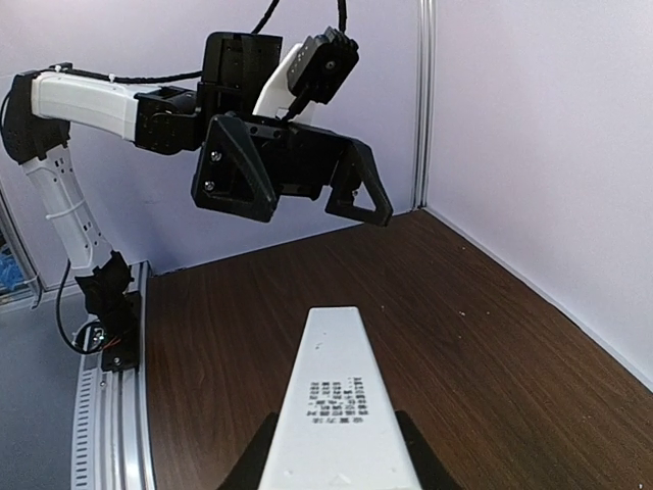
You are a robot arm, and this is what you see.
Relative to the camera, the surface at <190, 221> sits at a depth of 725 mm.
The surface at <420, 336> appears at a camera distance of 526 mm.
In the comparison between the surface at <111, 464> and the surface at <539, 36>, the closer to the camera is the surface at <111, 464>.
